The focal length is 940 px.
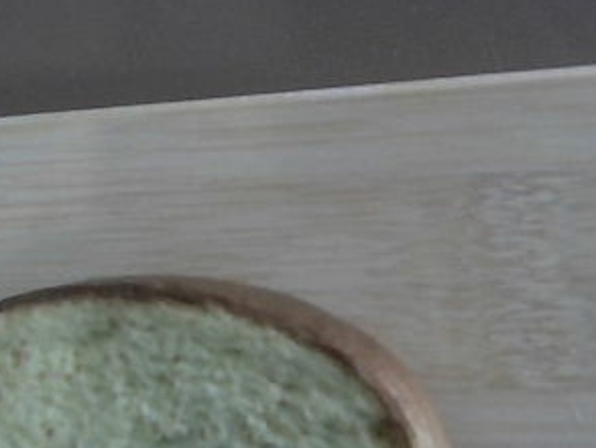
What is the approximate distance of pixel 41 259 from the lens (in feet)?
0.629

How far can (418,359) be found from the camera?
171 millimetres

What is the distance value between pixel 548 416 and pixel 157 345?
70 mm

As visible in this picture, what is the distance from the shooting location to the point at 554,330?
0.537 ft

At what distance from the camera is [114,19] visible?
0.201 meters

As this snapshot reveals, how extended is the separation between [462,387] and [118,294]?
63mm

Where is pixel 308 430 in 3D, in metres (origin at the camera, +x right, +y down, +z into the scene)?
(0.002, 0.034, 0.155)

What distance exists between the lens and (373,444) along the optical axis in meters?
0.153

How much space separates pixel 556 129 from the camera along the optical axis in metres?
0.161

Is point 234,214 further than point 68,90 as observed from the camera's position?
No

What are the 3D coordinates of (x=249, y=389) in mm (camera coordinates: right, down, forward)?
(-8, 28, 158)

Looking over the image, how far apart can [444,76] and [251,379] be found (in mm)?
70

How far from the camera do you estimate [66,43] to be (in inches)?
8.06

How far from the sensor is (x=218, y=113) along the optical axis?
0.587 ft

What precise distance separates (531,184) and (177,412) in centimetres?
7.3

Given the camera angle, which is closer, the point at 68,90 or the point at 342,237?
the point at 342,237

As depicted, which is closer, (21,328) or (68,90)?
(21,328)

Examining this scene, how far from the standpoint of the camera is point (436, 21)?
0.182 meters

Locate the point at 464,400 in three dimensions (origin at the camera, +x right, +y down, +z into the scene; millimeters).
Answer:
(30, 32, 169)

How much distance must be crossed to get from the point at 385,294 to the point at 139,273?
4.9cm

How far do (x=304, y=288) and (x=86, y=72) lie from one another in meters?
0.070
